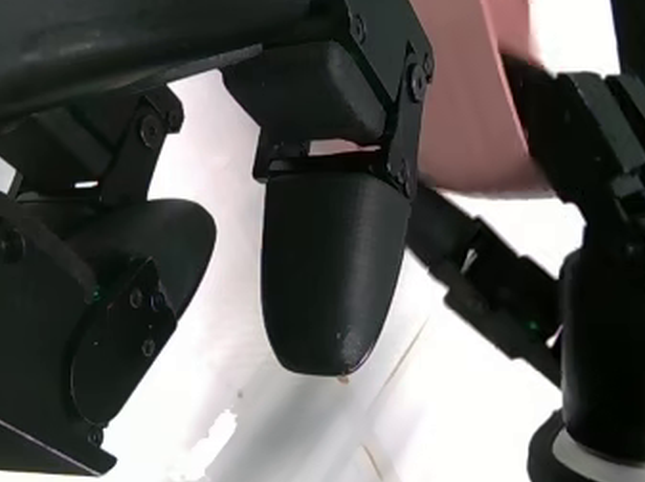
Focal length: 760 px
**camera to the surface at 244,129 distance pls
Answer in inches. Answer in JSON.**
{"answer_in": 12.4}

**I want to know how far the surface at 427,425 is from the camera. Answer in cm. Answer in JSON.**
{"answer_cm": 48.7}

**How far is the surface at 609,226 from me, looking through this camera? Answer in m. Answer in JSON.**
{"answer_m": 0.234}

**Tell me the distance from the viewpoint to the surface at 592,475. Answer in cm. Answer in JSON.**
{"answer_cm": 26.0}

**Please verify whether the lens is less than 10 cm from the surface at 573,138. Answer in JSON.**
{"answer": false}

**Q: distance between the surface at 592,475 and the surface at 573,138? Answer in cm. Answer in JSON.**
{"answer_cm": 11.5}

